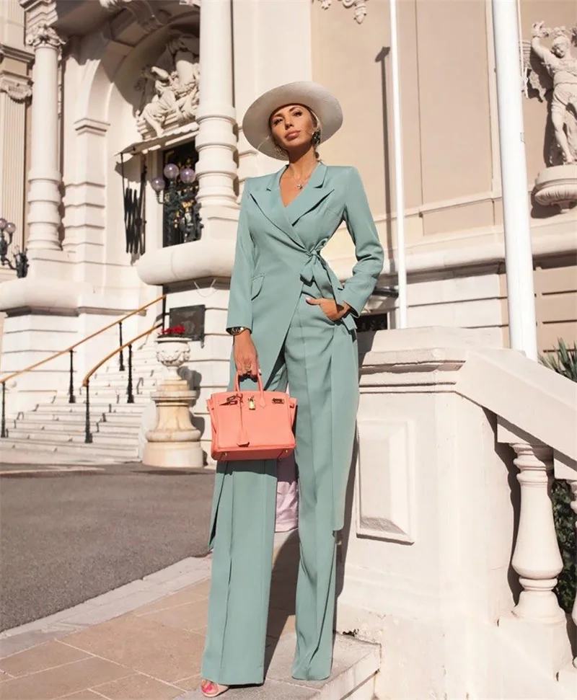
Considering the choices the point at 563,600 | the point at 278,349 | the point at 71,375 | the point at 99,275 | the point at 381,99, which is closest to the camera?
the point at 278,349

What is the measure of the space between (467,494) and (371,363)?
633 millimetres

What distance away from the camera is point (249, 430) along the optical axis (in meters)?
2.24

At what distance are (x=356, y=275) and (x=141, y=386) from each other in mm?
10457

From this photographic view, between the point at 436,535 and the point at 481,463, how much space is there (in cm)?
34

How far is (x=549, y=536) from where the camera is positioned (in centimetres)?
256

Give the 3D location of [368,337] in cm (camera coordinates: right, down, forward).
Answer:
(34, -5, 281)

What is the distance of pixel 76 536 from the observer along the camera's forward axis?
16.3 feet

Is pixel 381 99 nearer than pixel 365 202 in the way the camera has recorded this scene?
No

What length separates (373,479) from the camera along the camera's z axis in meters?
2.72

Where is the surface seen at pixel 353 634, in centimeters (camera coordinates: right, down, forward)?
(27, 118, 277)

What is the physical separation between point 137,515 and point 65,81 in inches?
558

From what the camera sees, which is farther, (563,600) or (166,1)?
(166,1)

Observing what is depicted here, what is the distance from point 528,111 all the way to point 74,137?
36.7 feet

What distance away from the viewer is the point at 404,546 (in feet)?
8.70

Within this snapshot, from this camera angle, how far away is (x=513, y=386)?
2.52 m

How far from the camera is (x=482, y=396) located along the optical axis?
8.52 ft

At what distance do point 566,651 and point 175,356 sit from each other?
769 centimetres

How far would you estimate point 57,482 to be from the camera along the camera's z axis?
7434 mm

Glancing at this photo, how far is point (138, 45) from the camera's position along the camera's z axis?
1562cm

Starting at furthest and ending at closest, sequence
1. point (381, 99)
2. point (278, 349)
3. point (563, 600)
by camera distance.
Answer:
point (381, 99), point (563, 600), point (278, 349)

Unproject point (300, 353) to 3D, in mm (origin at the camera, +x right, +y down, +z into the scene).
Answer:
(44, 13, 2438)

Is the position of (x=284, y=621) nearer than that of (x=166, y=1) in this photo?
Yes
